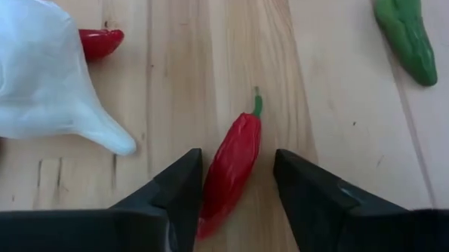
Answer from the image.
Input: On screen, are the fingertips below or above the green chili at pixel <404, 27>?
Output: Below
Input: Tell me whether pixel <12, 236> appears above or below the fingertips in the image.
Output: Below
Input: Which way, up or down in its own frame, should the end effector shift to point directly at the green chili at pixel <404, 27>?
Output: up
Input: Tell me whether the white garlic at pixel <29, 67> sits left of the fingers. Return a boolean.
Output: True
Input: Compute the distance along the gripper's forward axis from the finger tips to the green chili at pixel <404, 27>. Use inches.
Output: 1
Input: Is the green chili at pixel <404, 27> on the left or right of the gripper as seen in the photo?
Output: right
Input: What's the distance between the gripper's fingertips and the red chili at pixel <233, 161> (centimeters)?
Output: 1
